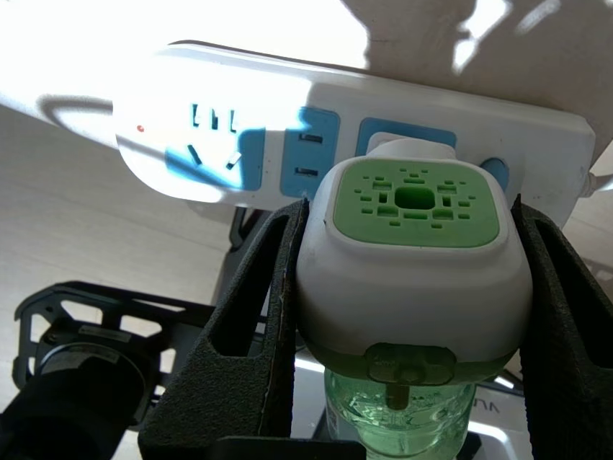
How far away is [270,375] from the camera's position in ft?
0.240

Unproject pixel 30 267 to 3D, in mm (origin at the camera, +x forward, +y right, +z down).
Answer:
(1256, -679, 95)

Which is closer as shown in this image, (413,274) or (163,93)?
(413,274)

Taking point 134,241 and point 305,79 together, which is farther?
point 134,241

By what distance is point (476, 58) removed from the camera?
0.173 metres

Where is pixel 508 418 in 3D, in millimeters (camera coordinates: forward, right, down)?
(438, 200, 187)

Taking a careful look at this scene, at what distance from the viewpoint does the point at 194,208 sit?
112.4cm

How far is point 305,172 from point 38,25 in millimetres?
111

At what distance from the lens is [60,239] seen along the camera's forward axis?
1.200 meters

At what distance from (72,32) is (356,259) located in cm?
16.0

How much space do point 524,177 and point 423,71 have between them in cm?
5.7

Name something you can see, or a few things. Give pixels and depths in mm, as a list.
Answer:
- power strip (251,127): 192 mm

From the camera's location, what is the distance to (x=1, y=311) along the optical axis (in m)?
1.340

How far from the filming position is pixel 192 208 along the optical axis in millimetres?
1125

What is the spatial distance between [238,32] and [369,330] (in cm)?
13.6

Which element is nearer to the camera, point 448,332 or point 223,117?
point 448,332

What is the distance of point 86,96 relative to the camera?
7.83 inches

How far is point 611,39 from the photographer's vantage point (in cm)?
16.2
